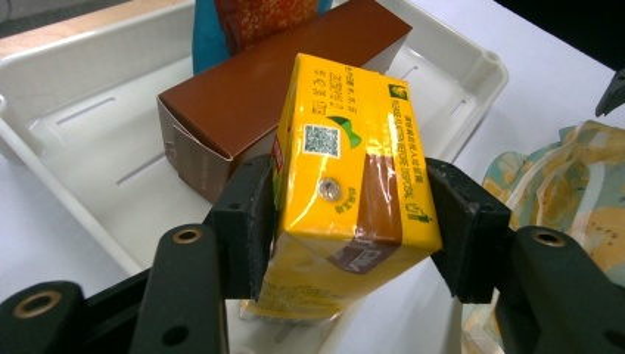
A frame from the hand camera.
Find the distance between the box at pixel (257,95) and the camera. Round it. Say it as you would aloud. sixteen centimetres
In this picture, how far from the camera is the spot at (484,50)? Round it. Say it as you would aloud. twenty-nine centimetres
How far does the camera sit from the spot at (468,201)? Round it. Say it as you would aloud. seven centimetres
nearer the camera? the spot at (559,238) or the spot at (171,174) the spot at (559,238)
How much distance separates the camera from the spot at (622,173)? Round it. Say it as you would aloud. eighteen centimetres
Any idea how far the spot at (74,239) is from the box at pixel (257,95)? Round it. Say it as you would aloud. twelve centimetres
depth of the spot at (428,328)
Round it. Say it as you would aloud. eighteen centimetres
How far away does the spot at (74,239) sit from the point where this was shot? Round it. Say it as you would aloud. sixteen centimetres
